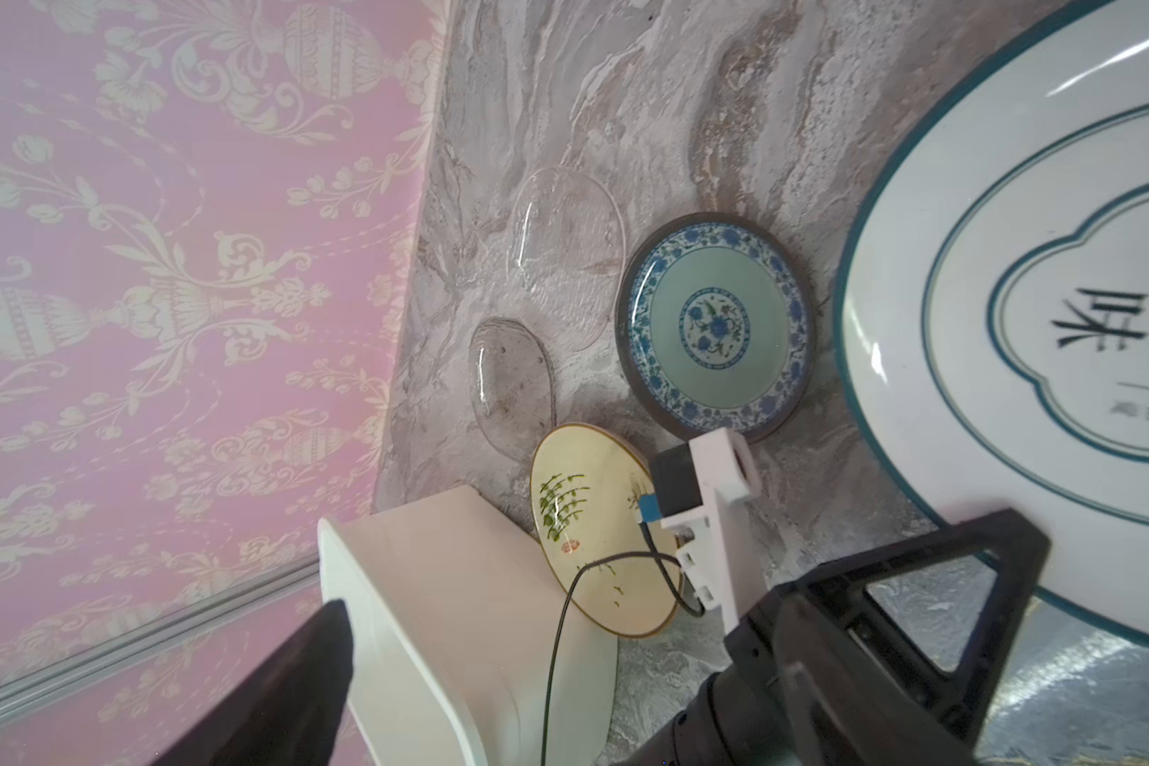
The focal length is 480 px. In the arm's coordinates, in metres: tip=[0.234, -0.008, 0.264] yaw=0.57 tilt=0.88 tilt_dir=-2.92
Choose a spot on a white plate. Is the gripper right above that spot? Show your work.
White plate: pixel (1036, 332)
Going straight down, the gripper lands at: (854, 421)
Gap right in the image ≈ 0.051 m
Gap up in the image ≈ 0.042 m
Image right, in the arm's axes = (cos(yaw), sin(yaw)) = (cos(0.57), sin(0.57)) = (0.842, 0.540)
Image up, in the arm's axes = (-sin(yaw), cos(yaw)) = (-0.540, 0.842)
Move = gap right * image right + gap up * image up = 0.051 * (0.842, 0.540) + 0.042 * (-0.540, 0.842) = (0.020, 0.063) m
Target = tip + move = (0.234, -0.008) + (0.020, 0.063) = (0.254, 0.055) m
Length of the move = sqrt(0.020^2 + 0.063^2) = 0.066 m
Lined up (within 0.02 m)? 0.066 >= 0.02, so no
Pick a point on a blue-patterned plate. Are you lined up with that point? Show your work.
Blue-patterned plate: pixel (714, 303)
Going straight down, the gripper lands at: (854, 421)
Gap right in the image ≈ -0.114 m
Gap up in the image ≈ 0.034 m
Image right, in the arm's axes = (cos(yaw), sin(yaw)) = (cos(0.57), sin(0.57)) = (0.842, 0.540)
Image up, in the arm's axes = (-sin(yaw), cos(yaw)) = (-0.540, 0.842)
Move = gap right * image right + gap up * image up = -0.114 * (0.842, 0.540) + 0.034 * (-0.540, 0.842) = (-0.114, -0.033) m
Target = tip + move = (0.234, -0.008) + (-0.114, -0.033) = (0.120, -0.041) m
Length of the move = sqrt((-0.114)^2 + (-0.033)^2) = 0.119 m
Lined up (within 0.02 m)? 0.119 >= 0.02, so no
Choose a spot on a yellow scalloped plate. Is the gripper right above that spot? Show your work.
Yellow scalloped plate: pixel (591, 477)
Going straight down, the gripper lands at: (854, 421)
Gap right in the image ≈ -0.232 m
Gap up in the image ≈ -0.130 m
Image right, in the arm's axes = (cos(yaw), sin(yaw)) = (cos(0.57), sin(0.57)) = (0.842, 0.540)
Image up, in the arm's axes = (-sin(yaw), cos(yaw)) = (-0.540, 0.842)
Move = gap right * image right + gap up * image up = -0.232 * (0.842, 0.540) + (-0.130) * (-0.540, 0.842) = (-0.125, -0.235) m
Target = tip + move = (0.234, -0.008) + (-0.125, -0.235) = (0.109, -0.243) m
Length of the move = sqrt((-0.125)^2 + (-0.235)^2) = 0.266 m
Lined up (within 0.02 m)? 0.266 >= 0.02, so no
